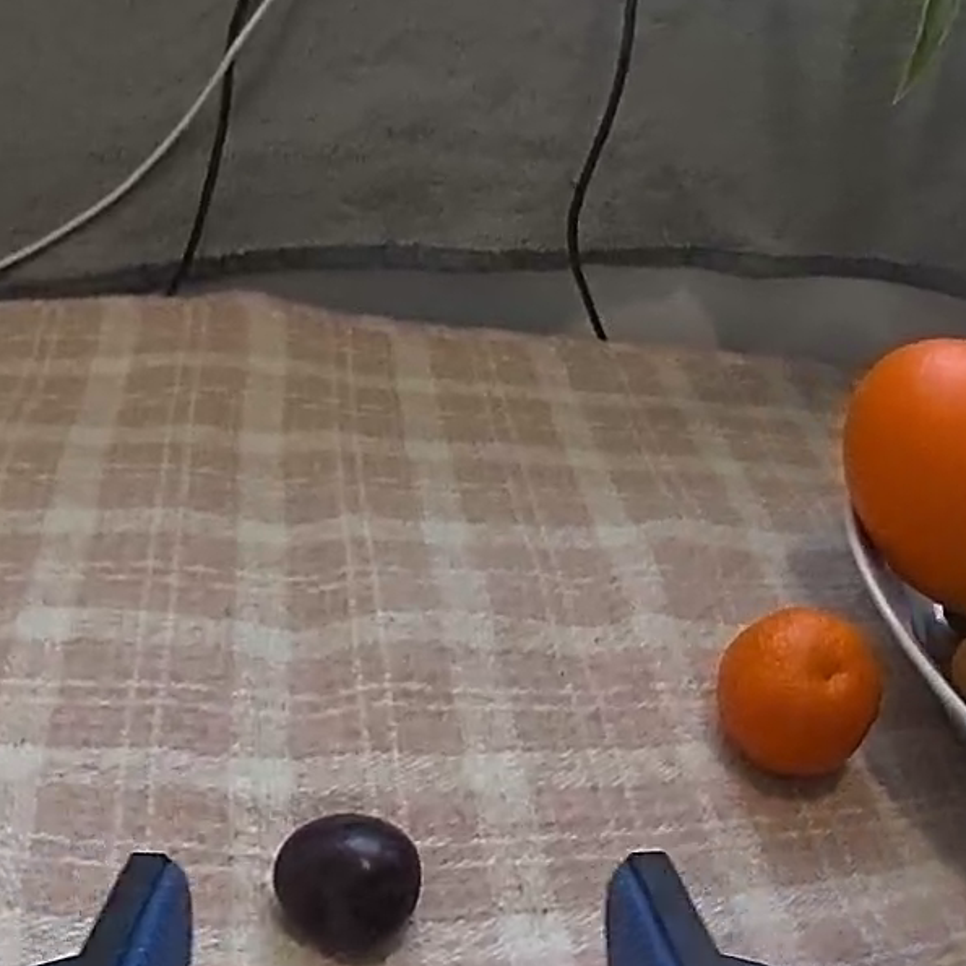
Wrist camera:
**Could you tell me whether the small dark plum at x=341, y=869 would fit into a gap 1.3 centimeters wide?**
No.

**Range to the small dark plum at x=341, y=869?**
6.4 inches from the camera.

